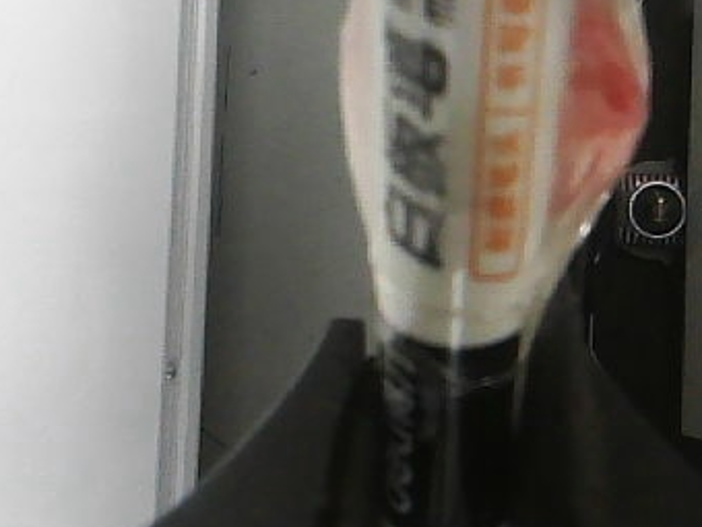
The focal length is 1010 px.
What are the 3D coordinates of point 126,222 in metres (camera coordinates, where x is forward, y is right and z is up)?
(0.385, -0.082, 0.016)

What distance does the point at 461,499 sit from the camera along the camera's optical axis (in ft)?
0.358

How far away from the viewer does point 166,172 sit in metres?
0.397

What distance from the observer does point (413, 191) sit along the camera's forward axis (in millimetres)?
87

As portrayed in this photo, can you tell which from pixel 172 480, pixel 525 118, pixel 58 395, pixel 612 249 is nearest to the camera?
pixel 525 118

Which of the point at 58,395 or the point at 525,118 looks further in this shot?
the point at 58,395

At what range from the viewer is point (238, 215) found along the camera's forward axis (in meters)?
1.109

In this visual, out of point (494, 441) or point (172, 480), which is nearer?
point (494, 441)

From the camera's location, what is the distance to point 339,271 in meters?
1.102

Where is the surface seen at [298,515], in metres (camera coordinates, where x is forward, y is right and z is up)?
(0.081, -0.004, -0.019)

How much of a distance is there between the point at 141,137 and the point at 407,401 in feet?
0.989

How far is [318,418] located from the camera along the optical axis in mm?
99

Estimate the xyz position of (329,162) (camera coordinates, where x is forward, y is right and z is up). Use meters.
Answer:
(1.095, -0.024, 0.109)

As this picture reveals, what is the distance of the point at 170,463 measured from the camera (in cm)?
40.8

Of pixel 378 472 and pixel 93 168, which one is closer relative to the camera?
pixel 378 472

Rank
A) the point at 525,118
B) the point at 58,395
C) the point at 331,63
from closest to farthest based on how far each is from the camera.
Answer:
the point at 525,118 < the point at 58,395 < the point at 331,63

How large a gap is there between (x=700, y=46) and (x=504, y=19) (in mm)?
819

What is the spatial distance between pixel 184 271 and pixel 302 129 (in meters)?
0.705

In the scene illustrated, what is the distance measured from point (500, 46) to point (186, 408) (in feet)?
1.147

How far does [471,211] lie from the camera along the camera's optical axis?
0.282 feet

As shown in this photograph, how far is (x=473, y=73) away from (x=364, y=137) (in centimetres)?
1.6

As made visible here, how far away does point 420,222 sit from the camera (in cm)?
8.8
